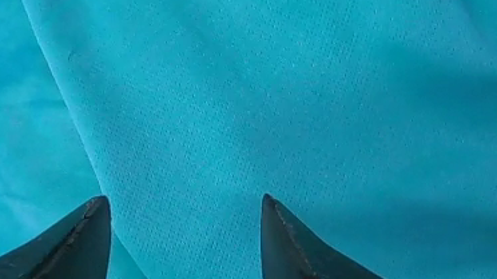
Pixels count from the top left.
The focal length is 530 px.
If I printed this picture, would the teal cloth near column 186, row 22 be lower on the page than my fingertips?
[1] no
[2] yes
[1]

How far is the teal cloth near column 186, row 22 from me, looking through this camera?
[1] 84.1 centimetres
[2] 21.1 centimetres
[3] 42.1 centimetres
[2]

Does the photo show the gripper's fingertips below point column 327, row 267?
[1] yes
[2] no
[2]

